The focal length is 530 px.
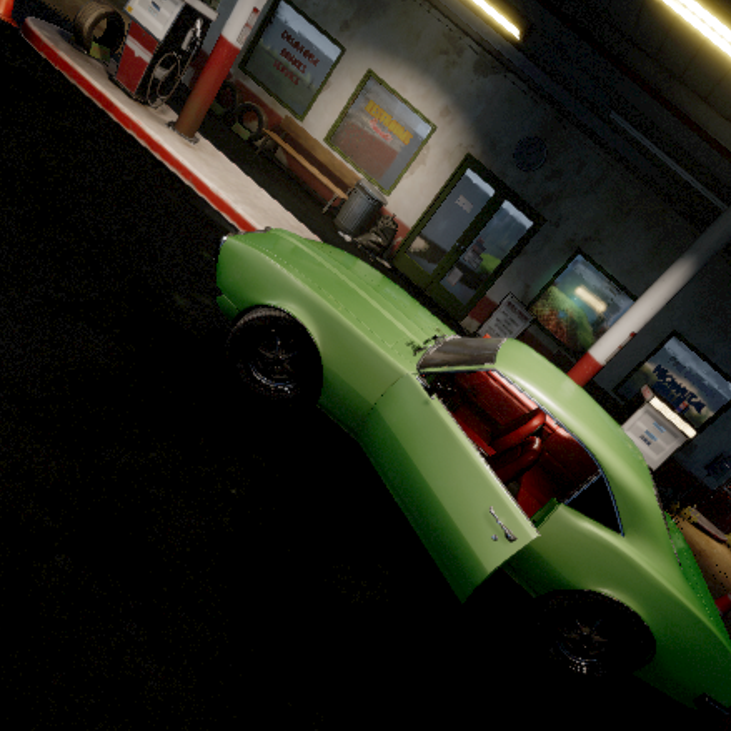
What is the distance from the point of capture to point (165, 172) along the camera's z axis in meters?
6.91

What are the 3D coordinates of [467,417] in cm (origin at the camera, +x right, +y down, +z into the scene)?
(101, 51, 512)

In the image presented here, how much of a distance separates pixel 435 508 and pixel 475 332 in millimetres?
7361

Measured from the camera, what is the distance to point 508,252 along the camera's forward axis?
10164 mm

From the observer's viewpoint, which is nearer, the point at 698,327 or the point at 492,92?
the point at 698,327

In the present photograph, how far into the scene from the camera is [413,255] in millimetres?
10848

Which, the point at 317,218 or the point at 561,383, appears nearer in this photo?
the point at 561,383

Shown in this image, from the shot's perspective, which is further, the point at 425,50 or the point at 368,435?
the point at 425,50

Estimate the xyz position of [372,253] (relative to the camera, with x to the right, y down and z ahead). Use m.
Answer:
(0.19, -2.16, 10.55)

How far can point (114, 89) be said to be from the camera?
755cm

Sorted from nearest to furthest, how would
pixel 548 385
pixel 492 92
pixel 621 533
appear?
pixel 621 533, pixel 548 385, pixel 492 92

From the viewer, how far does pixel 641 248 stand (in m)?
9.22

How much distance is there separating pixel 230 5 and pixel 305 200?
167 inches

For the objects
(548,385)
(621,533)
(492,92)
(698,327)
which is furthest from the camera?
(492,92)

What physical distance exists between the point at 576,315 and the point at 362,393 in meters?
7.42

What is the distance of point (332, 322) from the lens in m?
3.81

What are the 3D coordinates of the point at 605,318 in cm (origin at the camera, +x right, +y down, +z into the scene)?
(456, -88, 969)

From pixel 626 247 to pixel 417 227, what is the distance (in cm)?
398

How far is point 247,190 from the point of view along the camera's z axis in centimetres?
775

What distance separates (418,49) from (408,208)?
279 centimetres

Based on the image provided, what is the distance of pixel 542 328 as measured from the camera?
10.1 meters

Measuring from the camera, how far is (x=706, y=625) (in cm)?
330

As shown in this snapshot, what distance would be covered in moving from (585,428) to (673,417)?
300 centimetres
